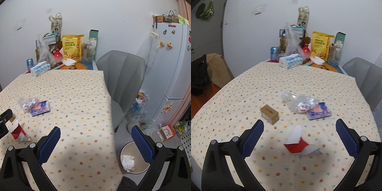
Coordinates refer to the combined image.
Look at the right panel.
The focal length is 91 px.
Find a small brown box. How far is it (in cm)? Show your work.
Pixel: (269, 114)
Endpoints: (261, 107), (278, 121)
Apparent size = √((278 - 261)² + (121 - 107)²) = 22 px
True size ≈ 5.7 cm
Distance from the camera = focal length · true size / apparent size = 91 · 5.7 / 22 = 23.6 cm
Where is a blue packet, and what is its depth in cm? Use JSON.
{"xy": [319, 112], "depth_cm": 25.4}
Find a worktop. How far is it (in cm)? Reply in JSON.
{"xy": [225, 94], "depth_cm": 28.8}
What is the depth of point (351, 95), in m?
0.387
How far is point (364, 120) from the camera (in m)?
0.263
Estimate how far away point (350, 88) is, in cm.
44.7
